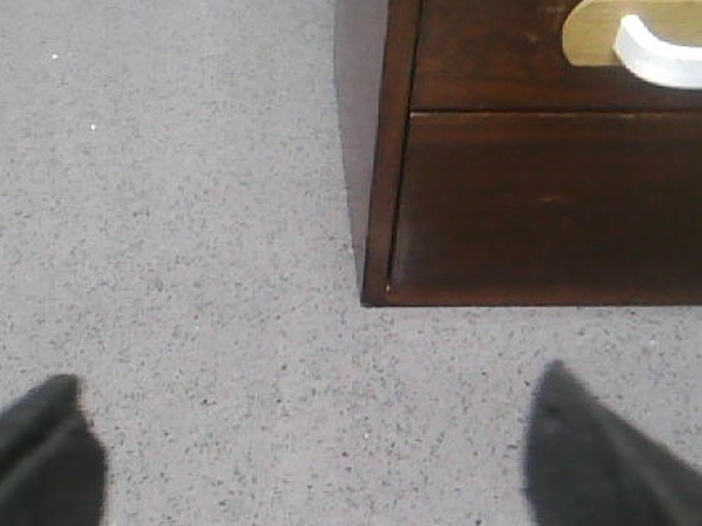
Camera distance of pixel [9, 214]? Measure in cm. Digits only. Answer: 45.6
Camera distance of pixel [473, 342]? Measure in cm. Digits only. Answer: 40.2
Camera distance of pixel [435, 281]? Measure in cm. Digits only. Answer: 40.6
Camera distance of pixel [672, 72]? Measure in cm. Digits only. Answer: 30.0
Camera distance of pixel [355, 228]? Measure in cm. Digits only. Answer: 43.3
